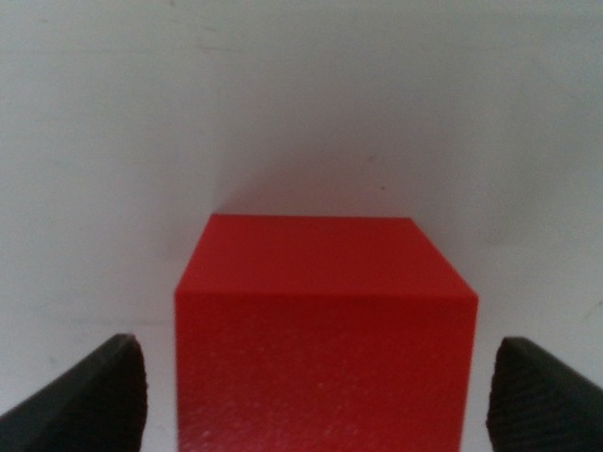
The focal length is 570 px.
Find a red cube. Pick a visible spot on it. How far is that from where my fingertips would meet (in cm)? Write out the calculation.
Where the fingertips would meet: at (315, 382), depth: about 11.9 cm
Red cube: at (327, 303), depth: about 8.8 cm
Ahead = object depth - fingertip depth = 8.8 - 11.9 = -3.1 cm
Right of the fingertips: about 0.0 cm
Down from the fingertips: about -2.1 cm
Distance = sqrt(ahead^2 + right^2 + down^2) = sqrt((-3.1)^2 + 0.0^2 + (-2.1)^2) = 3.7 cm
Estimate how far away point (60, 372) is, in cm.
14.4
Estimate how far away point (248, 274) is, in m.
0.095
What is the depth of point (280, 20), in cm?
12.6
